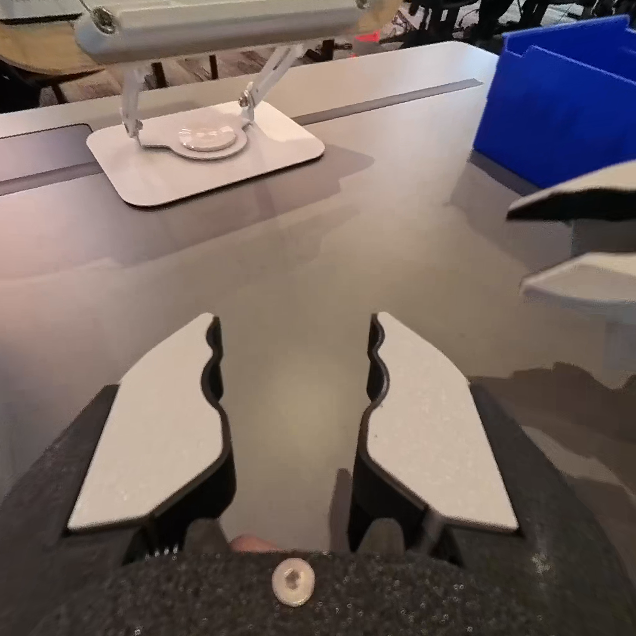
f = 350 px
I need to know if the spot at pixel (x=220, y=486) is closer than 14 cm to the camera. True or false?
True
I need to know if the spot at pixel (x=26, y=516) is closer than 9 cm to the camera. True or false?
True
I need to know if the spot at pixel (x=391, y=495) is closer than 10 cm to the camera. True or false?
True
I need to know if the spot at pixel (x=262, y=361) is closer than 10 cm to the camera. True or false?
False
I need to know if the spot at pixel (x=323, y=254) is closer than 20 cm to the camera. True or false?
False
